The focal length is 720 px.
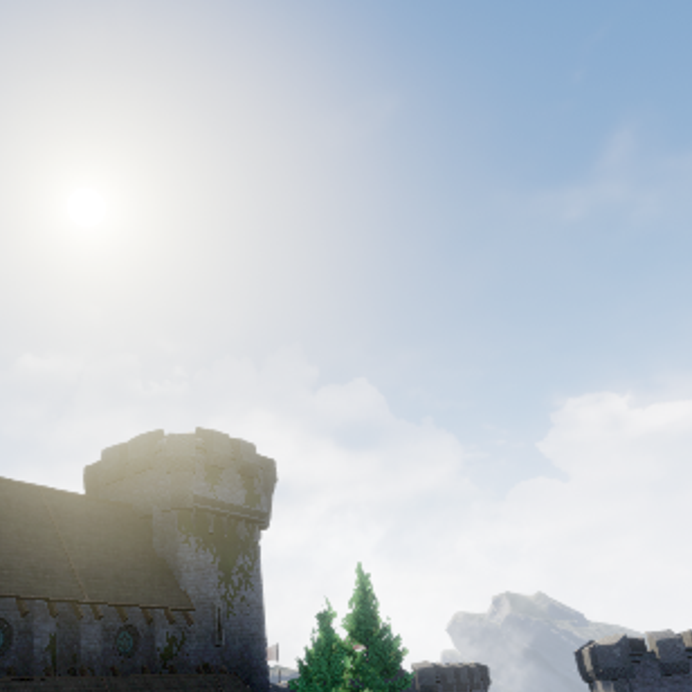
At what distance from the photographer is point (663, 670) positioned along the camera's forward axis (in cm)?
3913

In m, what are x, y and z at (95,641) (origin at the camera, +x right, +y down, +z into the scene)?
(-9.86, 11.84, 26.10)

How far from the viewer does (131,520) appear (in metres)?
33.2

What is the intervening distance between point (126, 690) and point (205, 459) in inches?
489

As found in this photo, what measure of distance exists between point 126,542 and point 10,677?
10.1 metres

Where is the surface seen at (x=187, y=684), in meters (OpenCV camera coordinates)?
(-6.50, 14.00, 27.32)

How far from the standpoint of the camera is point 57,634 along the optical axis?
25002 mm

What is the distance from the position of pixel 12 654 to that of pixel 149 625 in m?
6.64

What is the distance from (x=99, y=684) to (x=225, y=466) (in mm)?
13337

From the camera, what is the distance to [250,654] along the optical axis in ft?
110

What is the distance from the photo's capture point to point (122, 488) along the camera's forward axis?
35.1 m

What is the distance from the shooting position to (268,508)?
37.8 m

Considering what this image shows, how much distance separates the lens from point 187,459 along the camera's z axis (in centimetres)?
3353

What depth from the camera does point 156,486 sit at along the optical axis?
3376 centimetres

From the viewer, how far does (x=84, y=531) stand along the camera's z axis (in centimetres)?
2976

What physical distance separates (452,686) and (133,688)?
3637 cm

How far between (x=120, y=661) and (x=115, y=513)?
767 cm

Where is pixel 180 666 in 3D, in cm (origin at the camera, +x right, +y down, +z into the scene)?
(-731, 1432, 2950)
